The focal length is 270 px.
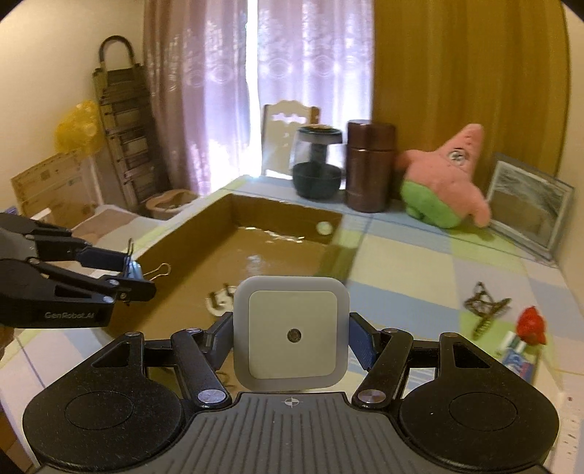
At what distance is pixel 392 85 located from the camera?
1.646 ft

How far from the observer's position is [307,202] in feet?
2.029

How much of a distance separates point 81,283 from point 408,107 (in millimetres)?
649

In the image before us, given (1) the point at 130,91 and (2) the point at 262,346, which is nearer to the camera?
(2) the point at 262,346

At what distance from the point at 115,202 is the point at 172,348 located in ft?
6.963

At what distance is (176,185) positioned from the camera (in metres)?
2.109

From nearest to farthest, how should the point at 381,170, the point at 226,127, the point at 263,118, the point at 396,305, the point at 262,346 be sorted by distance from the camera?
1. the point at 262,346
2. the point at 396,305
3. the point at 381,170
4. the point at 263,118
5. the point at 226,127

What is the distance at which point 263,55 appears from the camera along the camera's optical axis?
4.273 ft

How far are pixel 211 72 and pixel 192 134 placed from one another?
48.6cm

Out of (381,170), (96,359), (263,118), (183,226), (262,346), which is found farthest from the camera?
(263,118)

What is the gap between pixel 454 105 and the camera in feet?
1.522

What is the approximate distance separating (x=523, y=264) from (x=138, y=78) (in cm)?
258.8

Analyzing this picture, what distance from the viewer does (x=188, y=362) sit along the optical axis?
7.1 cm

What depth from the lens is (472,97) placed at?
1.423 ft

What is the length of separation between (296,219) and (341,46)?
128.0 centimetres

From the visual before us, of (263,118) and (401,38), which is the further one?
(263,118)

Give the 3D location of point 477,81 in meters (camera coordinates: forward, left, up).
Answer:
(0.407, -0.411, 0.377)

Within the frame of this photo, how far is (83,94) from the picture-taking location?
1296mm

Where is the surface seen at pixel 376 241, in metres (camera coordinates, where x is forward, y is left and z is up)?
(0.475, -0.155, 0.019)

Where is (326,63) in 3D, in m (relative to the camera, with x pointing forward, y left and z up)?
(1.226, -0.195, 1.033)

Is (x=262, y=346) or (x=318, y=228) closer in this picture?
(x=262, y=346)

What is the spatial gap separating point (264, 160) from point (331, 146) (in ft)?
3.155

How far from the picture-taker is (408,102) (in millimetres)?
507
